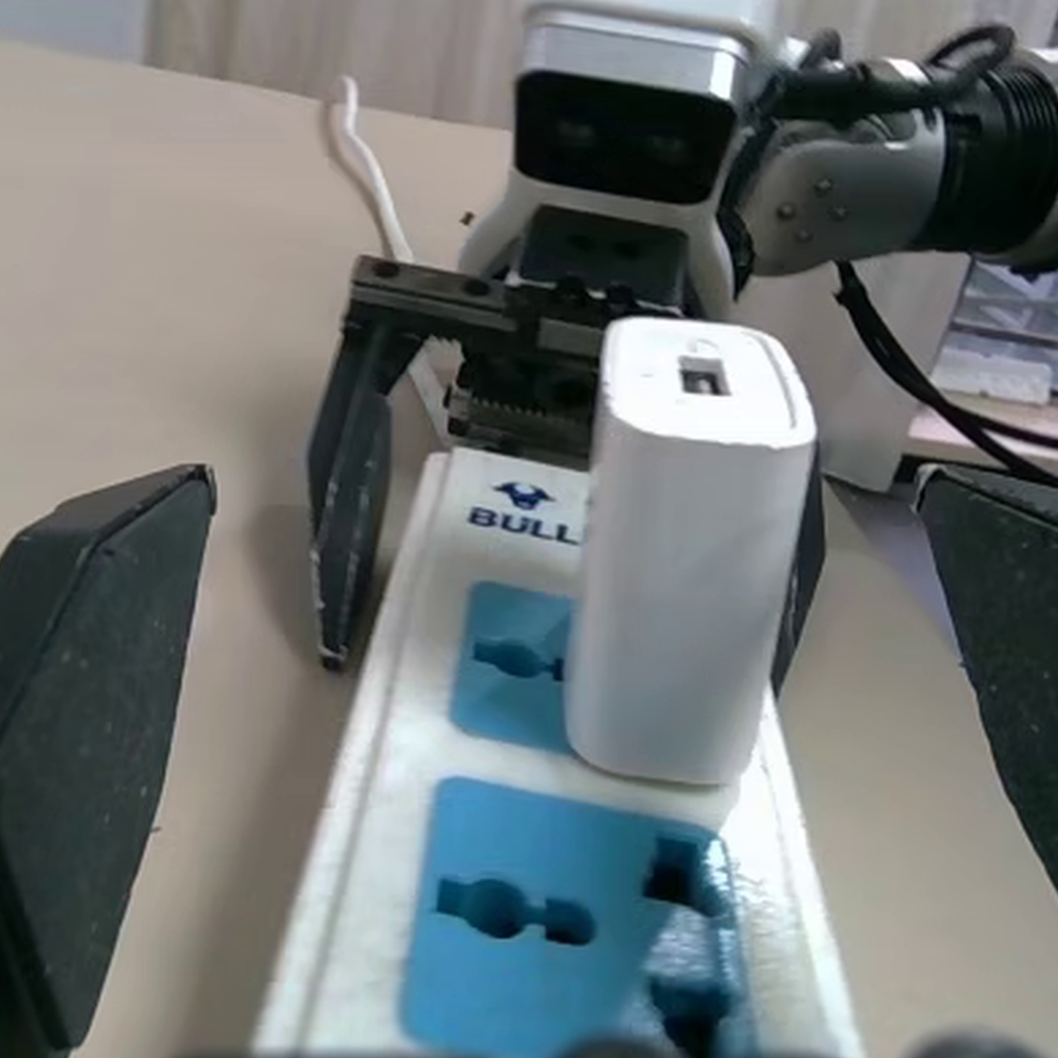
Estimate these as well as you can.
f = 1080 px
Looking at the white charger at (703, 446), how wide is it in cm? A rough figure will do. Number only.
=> 2
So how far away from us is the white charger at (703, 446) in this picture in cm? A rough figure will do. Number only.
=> 11
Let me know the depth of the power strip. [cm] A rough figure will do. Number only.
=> 12
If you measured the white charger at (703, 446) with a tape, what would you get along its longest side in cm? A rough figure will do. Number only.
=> 6
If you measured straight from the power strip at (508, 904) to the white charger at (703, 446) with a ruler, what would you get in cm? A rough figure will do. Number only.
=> 5
